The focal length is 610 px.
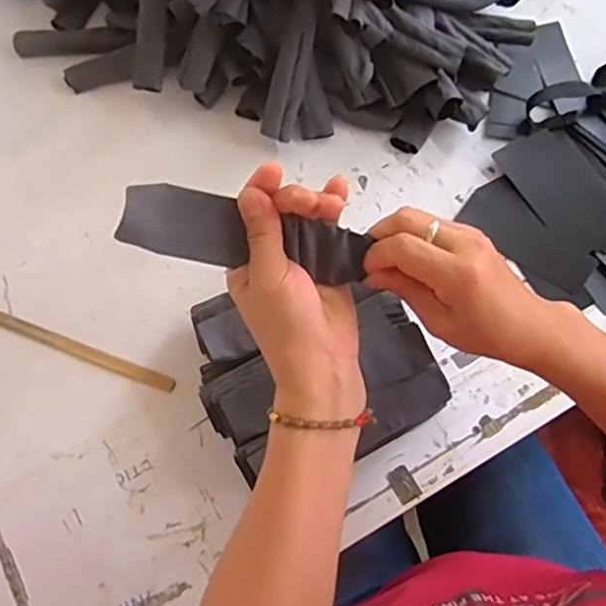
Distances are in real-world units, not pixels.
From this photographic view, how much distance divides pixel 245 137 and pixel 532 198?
0.329 m

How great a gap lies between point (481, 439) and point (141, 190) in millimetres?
390

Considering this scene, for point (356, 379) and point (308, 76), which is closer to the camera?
point (356, 379)

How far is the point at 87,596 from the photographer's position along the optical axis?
537 millimetres

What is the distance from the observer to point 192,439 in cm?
58.6

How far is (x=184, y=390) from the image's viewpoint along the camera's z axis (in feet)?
1.981

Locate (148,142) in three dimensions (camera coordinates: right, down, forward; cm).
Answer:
(-17.6, -18.3, 71.0)

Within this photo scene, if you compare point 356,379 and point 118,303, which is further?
point 118,303

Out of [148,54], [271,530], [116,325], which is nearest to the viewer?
[271,530]

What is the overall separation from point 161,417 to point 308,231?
29.9cm

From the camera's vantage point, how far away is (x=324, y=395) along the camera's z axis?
1.205 ft

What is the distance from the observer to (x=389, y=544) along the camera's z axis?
64.6 cm

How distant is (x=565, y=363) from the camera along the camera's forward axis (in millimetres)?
380

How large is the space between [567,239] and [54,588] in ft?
1.984

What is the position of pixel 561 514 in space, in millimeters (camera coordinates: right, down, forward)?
(266, 217, 603)

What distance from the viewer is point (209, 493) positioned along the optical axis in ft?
1.854

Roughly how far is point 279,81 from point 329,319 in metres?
0.388

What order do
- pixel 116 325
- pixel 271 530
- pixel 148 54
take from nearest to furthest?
pixel 271 530
pixel 116 325
pixel 148 54

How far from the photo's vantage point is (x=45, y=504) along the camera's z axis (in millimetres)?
571

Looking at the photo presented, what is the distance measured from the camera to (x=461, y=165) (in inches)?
27.01

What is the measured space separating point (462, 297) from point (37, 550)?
0.457 m

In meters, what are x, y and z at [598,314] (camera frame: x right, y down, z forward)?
(0.304, 0.012, 0.610)

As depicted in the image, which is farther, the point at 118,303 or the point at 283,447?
the point at 118,303
